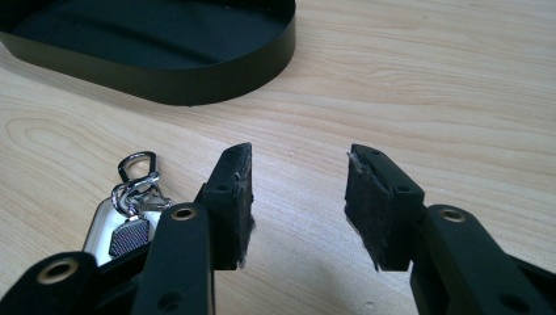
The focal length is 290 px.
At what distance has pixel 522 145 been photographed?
164 mm

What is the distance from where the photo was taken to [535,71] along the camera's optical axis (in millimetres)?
204

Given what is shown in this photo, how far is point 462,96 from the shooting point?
19.2cm

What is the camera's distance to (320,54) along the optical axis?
231 millimetres

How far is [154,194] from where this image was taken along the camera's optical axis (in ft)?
0.447

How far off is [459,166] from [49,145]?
0.826 feet

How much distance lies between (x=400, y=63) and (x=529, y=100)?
8.5cm

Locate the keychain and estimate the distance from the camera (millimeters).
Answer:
(134, 197), 134 millimeters

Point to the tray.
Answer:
(197, 82)

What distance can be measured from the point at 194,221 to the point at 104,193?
12.0cm

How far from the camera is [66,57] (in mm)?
209

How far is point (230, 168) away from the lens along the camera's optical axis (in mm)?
85

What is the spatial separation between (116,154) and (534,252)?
0.225m

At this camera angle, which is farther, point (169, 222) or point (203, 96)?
point (203, 96)

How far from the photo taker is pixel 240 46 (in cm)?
24.0

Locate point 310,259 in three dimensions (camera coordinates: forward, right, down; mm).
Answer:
(130, 15, 47)

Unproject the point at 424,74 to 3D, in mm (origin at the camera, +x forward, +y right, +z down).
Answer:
(208, 108, -61)

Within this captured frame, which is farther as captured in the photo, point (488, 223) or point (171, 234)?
point (488, 223)
